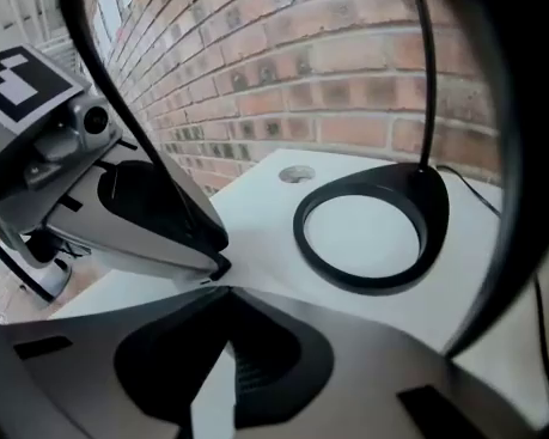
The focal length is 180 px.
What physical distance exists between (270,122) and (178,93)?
345mm

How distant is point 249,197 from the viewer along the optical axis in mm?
253

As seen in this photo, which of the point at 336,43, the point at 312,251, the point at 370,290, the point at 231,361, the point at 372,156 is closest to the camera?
the point at 231,361

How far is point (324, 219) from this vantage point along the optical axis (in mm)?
203

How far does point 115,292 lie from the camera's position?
147 millimetres

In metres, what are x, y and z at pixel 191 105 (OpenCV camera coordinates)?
(-0.233, -0.336, 0.428)

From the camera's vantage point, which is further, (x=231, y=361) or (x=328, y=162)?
(x=328, y=162)

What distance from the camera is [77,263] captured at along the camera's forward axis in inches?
41.54

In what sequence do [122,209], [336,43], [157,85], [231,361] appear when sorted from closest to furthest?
[122,209], [231,361], [336,43], [157,85]

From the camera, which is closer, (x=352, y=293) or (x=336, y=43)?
(x=352, y=293)

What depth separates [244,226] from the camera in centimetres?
21.1

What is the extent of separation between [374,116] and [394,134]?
0.040m

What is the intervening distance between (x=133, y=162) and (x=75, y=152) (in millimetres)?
40

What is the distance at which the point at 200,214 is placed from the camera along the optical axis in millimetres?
116

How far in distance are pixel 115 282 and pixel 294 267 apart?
20.0cm

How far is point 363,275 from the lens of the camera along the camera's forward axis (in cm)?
14.7

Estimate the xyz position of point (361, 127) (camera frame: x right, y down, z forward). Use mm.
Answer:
(147, -142, 265)

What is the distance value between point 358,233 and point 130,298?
0.239 metres

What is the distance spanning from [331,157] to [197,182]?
582 millimetres

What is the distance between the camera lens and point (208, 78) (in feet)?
1.103

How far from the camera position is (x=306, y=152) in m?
0.341

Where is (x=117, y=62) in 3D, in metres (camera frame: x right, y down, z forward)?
(-0.716, -0.750, 0.453)

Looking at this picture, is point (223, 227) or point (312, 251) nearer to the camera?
point (223, 227)
